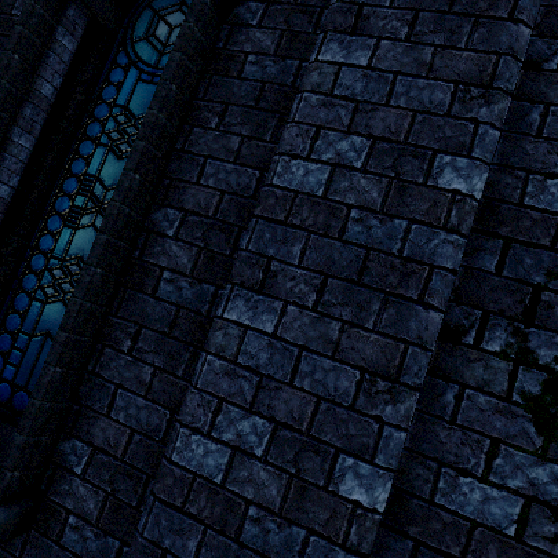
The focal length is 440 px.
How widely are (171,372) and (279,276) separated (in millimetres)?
881

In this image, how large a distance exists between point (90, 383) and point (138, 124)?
2039 mm

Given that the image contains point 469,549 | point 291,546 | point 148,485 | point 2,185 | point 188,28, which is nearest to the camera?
point 291,546

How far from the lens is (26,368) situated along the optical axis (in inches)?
124

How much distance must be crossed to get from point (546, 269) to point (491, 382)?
62 centimetres

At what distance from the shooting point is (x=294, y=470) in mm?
2040

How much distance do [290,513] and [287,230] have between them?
1.33 metres

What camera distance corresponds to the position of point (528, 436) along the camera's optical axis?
86.6 inches

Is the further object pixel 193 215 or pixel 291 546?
pixel 193 215

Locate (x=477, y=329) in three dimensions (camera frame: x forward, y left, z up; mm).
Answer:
(2320, -973, -255)

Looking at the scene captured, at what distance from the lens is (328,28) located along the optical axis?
8.07ft

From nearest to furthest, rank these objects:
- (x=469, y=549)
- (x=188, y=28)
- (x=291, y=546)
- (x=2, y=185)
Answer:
(x=291, y=546), (x=469, y=549), (x=188, y=28), (x=2, y=185)

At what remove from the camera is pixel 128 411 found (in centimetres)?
250

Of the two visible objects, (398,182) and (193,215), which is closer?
(398,182)

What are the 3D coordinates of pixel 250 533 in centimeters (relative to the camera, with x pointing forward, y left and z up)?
(201, 14, -116)

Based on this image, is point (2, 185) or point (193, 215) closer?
point (193, 215)

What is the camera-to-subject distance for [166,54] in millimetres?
3485

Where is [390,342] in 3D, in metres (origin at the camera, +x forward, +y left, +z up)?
(2.09, -0.50, -0.29)

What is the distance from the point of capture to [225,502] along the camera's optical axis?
6.75 ft

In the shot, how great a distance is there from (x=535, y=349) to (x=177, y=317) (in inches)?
73.2

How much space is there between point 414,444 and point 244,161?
5.97 feet

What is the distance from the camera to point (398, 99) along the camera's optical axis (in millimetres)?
2312

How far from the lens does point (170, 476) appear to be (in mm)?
2116
